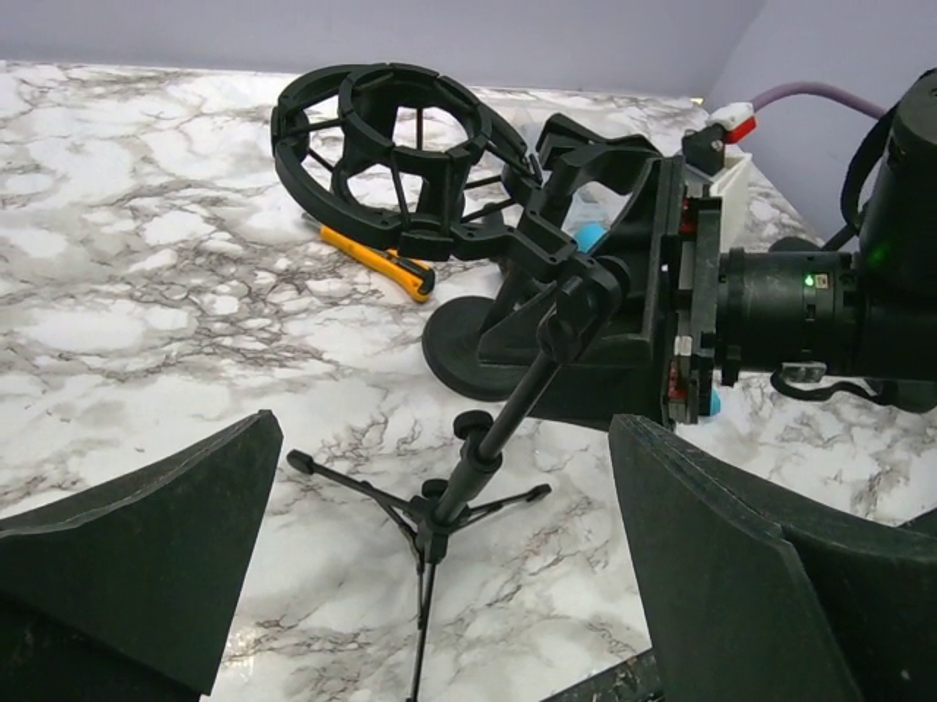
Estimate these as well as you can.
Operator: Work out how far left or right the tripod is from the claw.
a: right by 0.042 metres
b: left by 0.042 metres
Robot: a
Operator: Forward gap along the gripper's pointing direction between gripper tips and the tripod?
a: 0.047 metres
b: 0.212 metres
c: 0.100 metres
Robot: a
